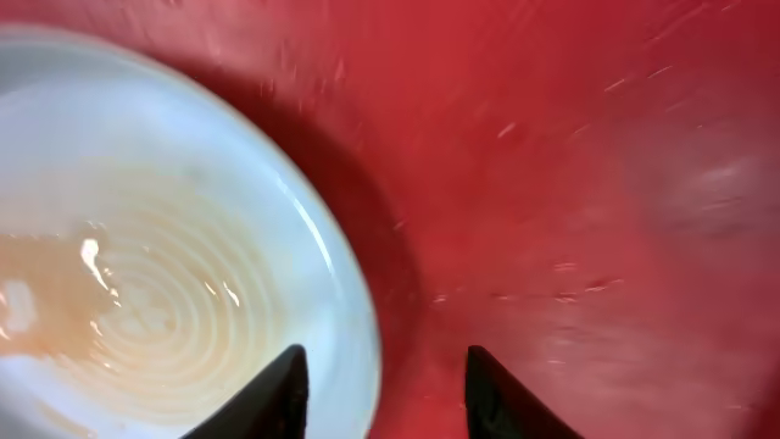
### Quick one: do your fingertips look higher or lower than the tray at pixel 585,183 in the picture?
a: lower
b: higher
a: lower

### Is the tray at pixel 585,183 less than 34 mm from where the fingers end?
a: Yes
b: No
b: No

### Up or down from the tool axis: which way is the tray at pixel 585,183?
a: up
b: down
a: up

